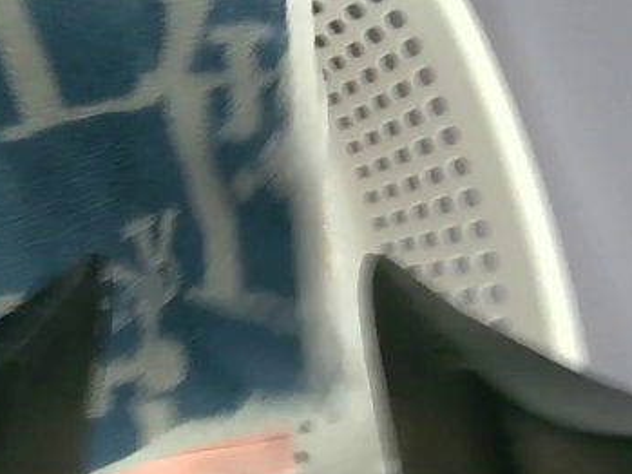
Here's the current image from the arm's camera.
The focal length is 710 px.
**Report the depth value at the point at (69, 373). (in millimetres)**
111 mm

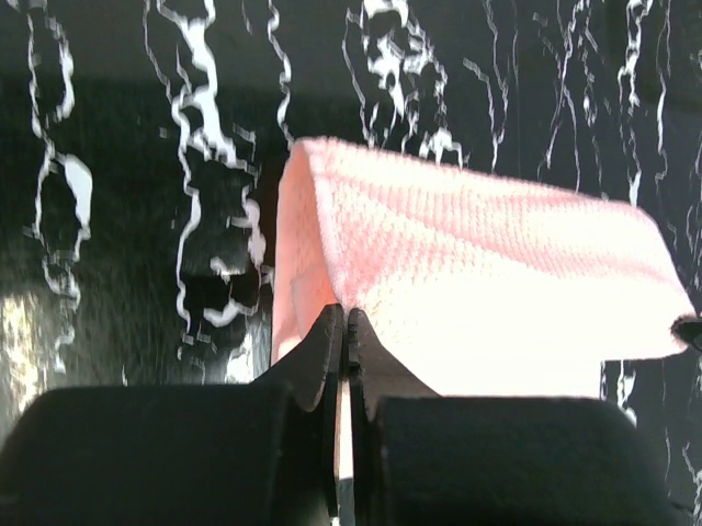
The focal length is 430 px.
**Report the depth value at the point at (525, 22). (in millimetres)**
271 mm

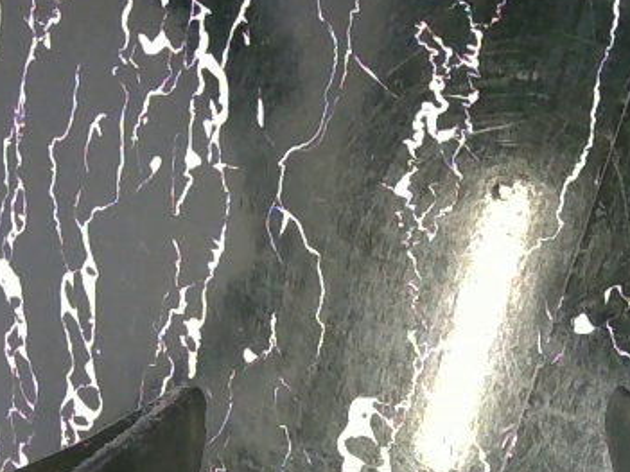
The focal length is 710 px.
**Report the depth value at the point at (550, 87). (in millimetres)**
212 mm

